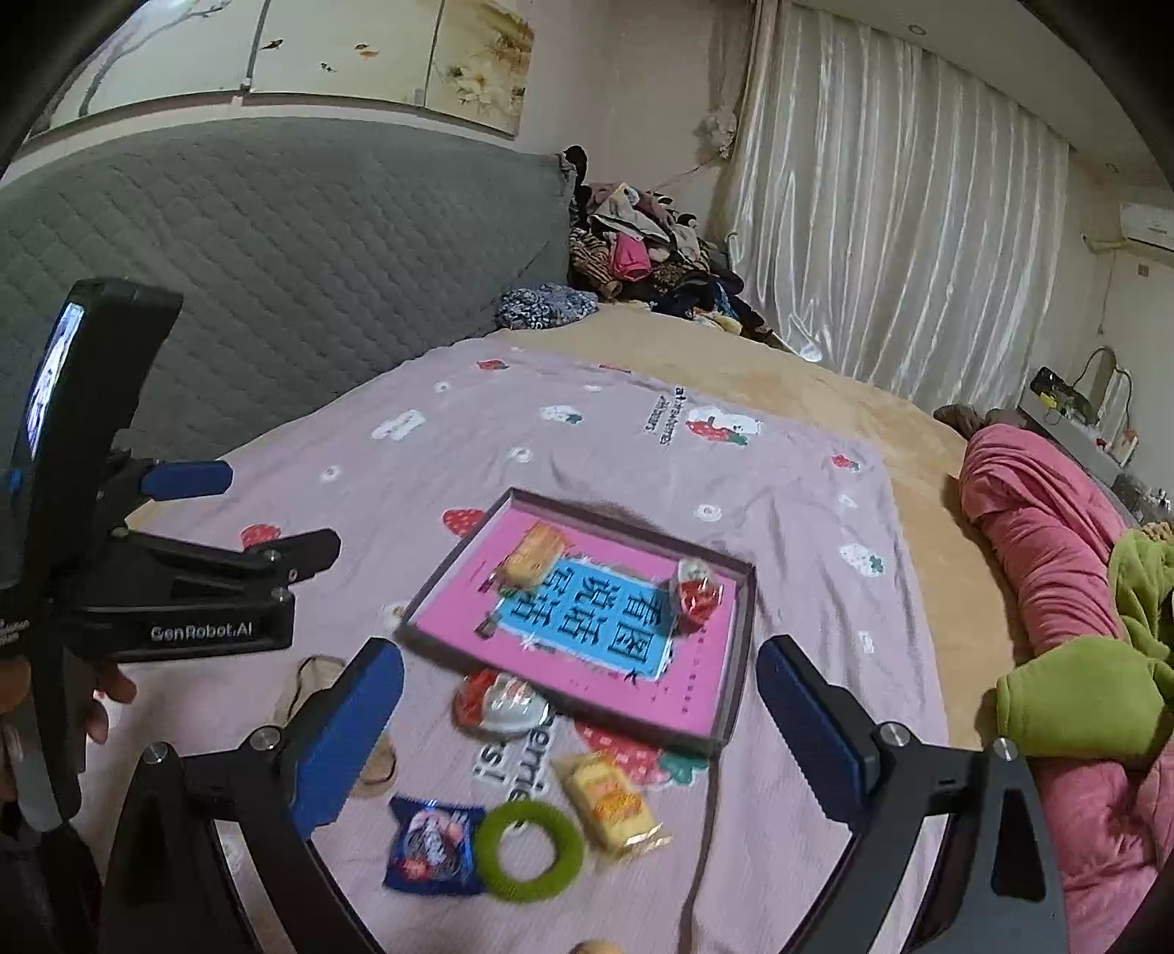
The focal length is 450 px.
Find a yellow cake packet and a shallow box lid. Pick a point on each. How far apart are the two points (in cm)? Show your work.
Yellow cake packet: pixel (532, 561), depth ≈ 45.7 cm
Shallow box lid: pixel (745, 624), depth ≈ 43.3 cm
Difference in the image plane ≈ 22.7 cm
Depth difference = 45.7 - 43.3 = 2.4 cm
Total distance = √(difference in the image plane² + depth difference²) = √(22.7² + 2.4²) = 22.8 cm
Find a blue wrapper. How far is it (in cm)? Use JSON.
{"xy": [433, 844], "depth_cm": 22.9}
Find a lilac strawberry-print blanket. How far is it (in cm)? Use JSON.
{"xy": [734, 499], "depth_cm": 61.5}
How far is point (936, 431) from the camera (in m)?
1.129
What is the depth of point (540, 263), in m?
1.406
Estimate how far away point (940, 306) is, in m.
1.790
